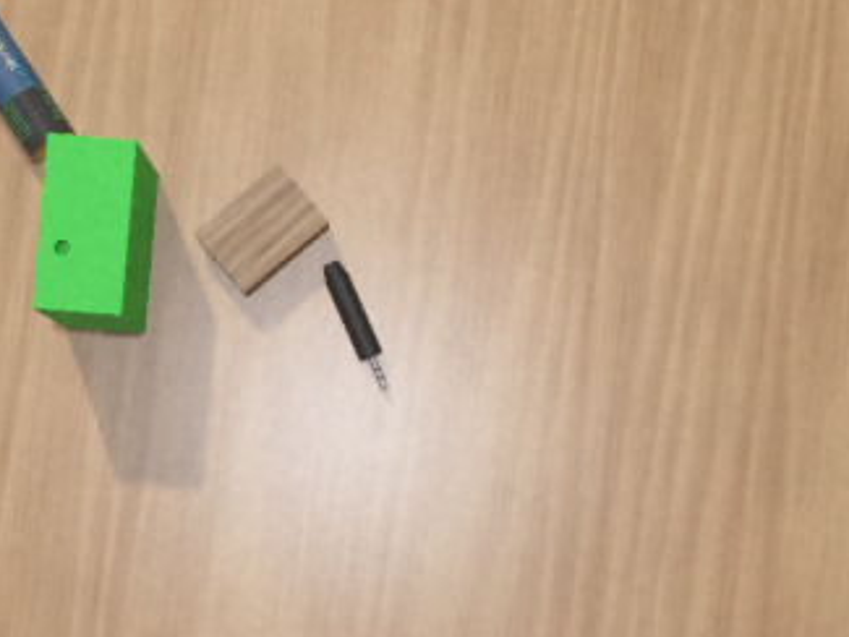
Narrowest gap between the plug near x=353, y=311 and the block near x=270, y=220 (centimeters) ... 1.1
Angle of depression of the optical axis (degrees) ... 83
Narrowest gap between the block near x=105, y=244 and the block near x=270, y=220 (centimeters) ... 1.8
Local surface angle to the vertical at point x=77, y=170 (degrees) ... 90
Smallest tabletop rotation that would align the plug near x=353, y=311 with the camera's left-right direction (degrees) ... 66
